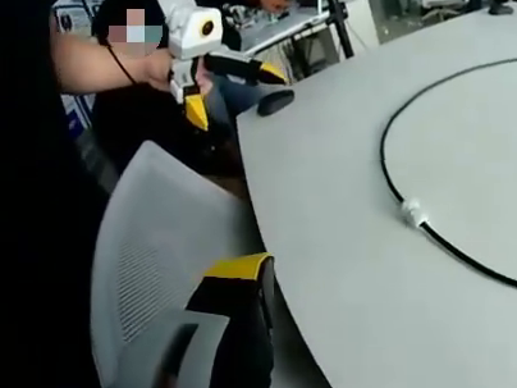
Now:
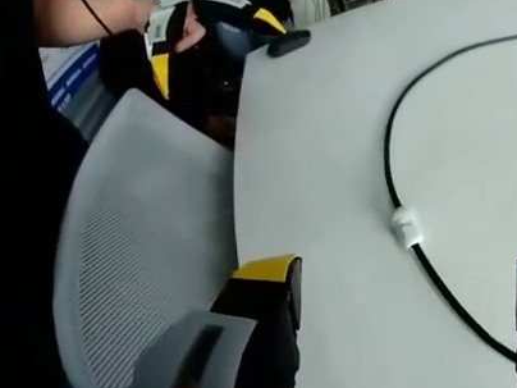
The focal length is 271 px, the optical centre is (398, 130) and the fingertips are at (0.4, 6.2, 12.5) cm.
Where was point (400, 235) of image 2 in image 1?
[409, 220]
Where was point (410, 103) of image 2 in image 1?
[394, 132]
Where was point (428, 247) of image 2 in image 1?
[432, 223]
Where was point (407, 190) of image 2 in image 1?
[407, 189]
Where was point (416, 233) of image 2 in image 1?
[421, 215]
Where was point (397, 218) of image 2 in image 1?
[404, 208]
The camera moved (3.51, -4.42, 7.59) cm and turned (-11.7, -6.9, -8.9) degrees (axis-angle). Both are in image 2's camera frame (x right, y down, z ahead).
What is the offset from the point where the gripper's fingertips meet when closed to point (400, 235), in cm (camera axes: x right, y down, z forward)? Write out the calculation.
In image 1: (409, 220)
Lens distortion: small
Corrected for the turn = (409, 220) rotated by (11.7, 6.9, 8.9) degrees = (431, 165)
Parallax in y = 165 - 235 = -70 px
Pixels from centre = 165 - 130 = 35 px
Depth = (focal length · move down - pixels from centre · move ahead) / parallax = (271 · (-4.42) - 35 · 7.59) / (-70) = (-1197.82 - 265.65) / (-70) = -1463.47 / (-70) = 20.9 cm
Right of the camera ≈ 0.1 cm
Down from the camera ≈ 8.6 cm
Offset = (right, down, depth) - fingertips = (0.1, 8.6, 20.9) - (0.4, 6.2, 12.5) = (-0.3, 2.4, 8.4) cm
If I closed now, would that point be between the fingertips? no
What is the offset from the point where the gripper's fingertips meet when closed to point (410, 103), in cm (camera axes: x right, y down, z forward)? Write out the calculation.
In image 1: (394, 132)
Lens distortion: small
Corrected for the turn = (394, 132) rotated by (11.7, 6.9, 8.9) degrees = (431, 78)
Parallax in y = 78 - 103 = -25 px
Pixels from centre = 78 - 130 = -52 px
Depth = (focal length · move down - pixels from centre · move ahead) / parallax = (271 · (-4.42) - (-52) · 7.59) / (-25) = (-1197.82 - (-394.68)) / (-25) = -803.14 / (-25) = 32.1 cm
Right of the camera = (x - centre x) · depth / focal length = (410 - 398) · 32.1 / 271 = 1.4 cm
Down from the camera = (y - centre y) · depth / focal length = (103 - 130) · 32.1 / 271 = -3.2 cm
Offset = (right, down, depth) - fingertips = (1.4, -3.2, 32.1) - (0.4, 6.2, 12.5) = (1.0, -9.4, 19.6) cm
If I closed now, would that point be between the fingertips? no
